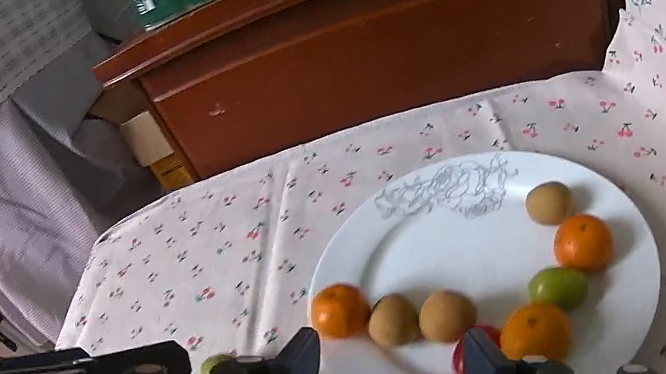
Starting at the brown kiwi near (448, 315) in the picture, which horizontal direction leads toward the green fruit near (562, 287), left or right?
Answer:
Right.
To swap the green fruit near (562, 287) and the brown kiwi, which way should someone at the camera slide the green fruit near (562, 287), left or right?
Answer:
Left.
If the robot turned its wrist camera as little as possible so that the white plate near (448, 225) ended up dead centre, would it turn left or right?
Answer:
Right.
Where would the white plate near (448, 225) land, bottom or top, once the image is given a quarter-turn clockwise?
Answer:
Bottom.
